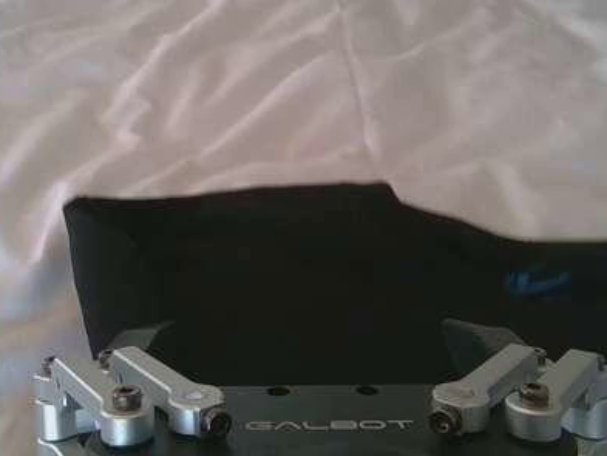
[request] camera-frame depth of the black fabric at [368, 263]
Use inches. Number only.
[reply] 12.3
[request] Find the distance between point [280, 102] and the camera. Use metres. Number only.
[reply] 0.498
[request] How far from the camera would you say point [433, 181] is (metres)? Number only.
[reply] 0.408
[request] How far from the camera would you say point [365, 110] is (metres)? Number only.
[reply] 0.501
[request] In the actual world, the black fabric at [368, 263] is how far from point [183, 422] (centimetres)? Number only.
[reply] 19.7
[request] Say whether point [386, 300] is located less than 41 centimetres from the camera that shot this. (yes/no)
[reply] yes
